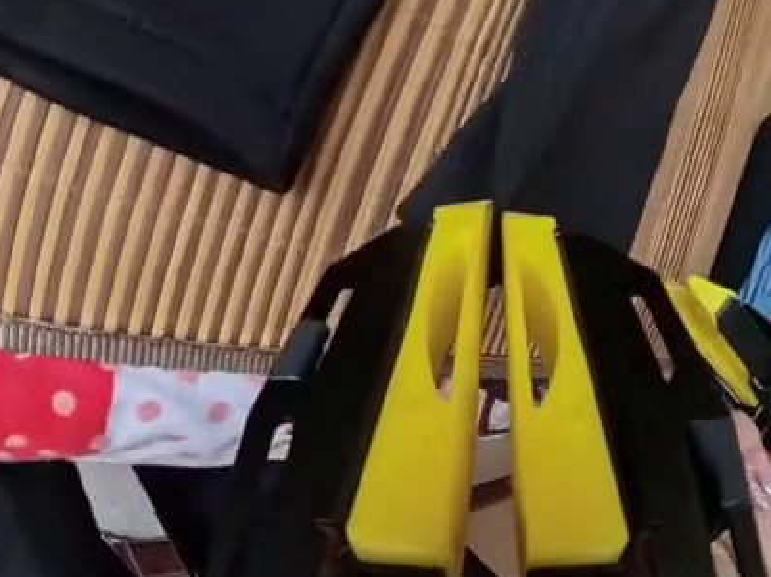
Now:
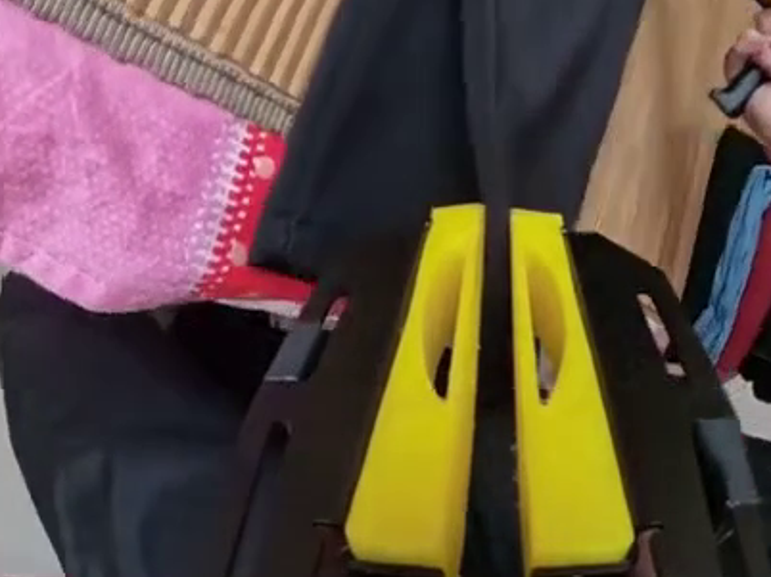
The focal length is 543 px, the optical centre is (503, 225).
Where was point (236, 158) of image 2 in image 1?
out of view
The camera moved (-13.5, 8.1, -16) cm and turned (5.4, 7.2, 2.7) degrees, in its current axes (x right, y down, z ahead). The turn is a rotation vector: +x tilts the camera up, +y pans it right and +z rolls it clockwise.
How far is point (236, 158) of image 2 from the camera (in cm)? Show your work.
Match in image 1: out of view, so can't triangulate
Depth by eye ≈ 19.5 cm
